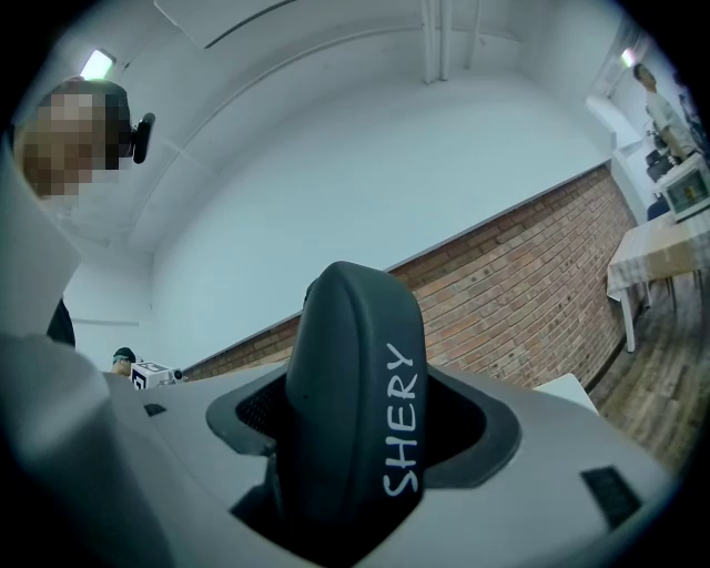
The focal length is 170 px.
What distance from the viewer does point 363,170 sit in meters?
0.853

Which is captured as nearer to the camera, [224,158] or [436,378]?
[436,378]

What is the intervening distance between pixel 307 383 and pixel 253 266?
1064mm

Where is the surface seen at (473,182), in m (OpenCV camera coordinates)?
(0.628, -0.539, 0.698)

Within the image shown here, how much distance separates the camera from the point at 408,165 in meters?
0.794

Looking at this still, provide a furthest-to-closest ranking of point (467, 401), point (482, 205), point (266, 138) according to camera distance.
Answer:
point (266, 138), point (482, 205), point (467, 401)

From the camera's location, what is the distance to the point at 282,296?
860 millimetres

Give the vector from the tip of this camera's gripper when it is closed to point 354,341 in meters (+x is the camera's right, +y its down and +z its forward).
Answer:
(0.007, -0.027, -0.031)

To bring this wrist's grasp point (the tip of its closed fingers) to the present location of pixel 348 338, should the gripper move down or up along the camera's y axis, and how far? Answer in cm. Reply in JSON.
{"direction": "up", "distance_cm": 2.7}

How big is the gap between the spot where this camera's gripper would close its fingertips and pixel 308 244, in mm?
834

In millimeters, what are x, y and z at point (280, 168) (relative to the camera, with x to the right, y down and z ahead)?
(-540, -847, 1021)

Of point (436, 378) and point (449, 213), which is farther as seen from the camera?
point (449, 213)

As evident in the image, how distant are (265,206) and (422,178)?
3.204 feet

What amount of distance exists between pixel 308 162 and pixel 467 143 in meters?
1.023

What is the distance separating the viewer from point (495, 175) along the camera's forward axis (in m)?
0.669

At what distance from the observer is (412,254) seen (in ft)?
2.396

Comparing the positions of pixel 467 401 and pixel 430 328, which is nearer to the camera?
pixel 467 401

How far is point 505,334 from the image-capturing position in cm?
68.3

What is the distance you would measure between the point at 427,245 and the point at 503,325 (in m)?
0.591

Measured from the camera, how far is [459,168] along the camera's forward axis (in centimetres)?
72.4

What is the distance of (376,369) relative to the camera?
2.70 inches

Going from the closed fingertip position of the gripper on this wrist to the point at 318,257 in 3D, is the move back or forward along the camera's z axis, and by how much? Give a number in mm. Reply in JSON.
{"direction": "forward", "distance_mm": 731}

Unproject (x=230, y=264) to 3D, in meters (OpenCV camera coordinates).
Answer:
(-0.855, -0.136, 1.001)

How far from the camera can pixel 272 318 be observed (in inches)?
33.82

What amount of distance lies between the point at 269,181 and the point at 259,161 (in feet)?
1.135

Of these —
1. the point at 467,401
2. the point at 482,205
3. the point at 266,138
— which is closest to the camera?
the point at 467,401

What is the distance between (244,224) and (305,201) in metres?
0.495
